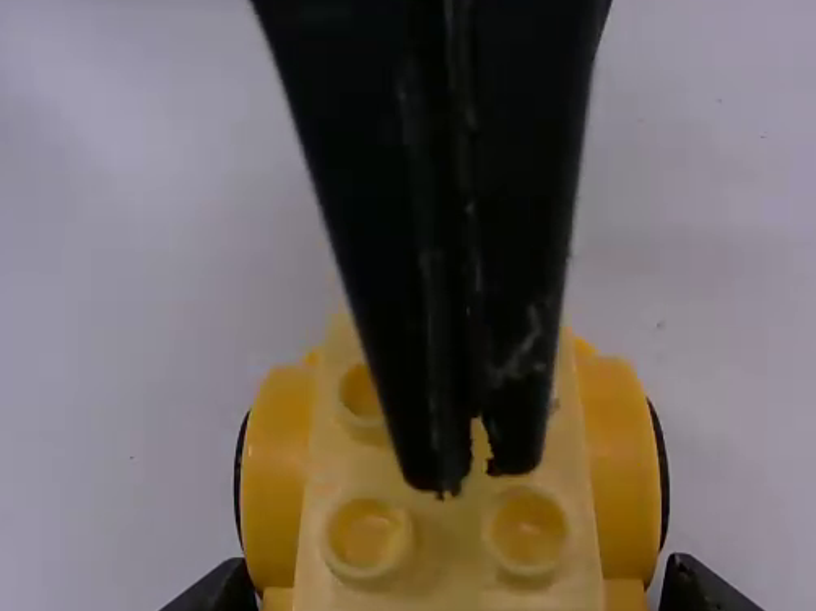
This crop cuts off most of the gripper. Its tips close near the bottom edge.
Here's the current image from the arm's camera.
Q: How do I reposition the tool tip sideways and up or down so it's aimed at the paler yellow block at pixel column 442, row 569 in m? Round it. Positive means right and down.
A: 0.00, -0.02
